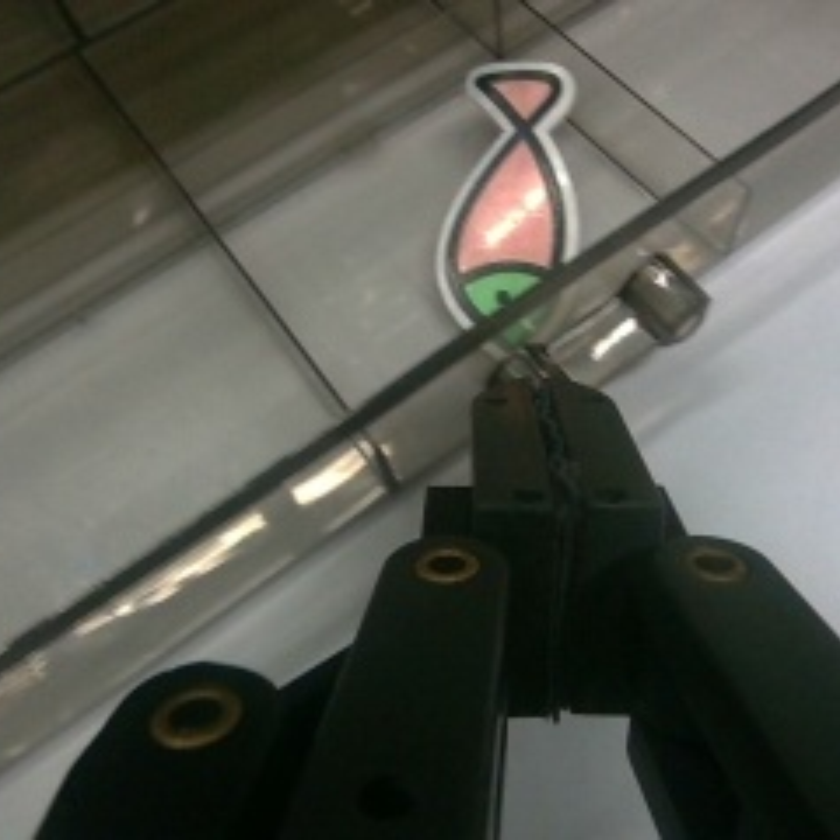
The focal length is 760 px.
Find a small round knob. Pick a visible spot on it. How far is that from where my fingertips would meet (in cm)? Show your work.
Where the fingertips would meet: pixel (530, 471), depth ~ 11.4 cm
Small round knob: pixel (666, 299), depth ~ 11.3 cm
Ahead = object depth - fingertip depth = 11.3 - 11.4 = -0.1 cm
Right of the fingertips ~ 2.0 cm
Down from the fingertips ~ -2.6 cm
Straight-line distance = sqrt(ahead**2 + right**2 + down**2) = sqrt((-0.1)**2 + 2.0**2 + (-2.6)**2) = 3.3 cm
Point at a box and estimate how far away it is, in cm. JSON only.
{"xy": [75, 421], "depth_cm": 13.3}
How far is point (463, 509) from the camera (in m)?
0.08
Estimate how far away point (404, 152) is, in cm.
15.4
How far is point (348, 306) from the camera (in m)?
0.14
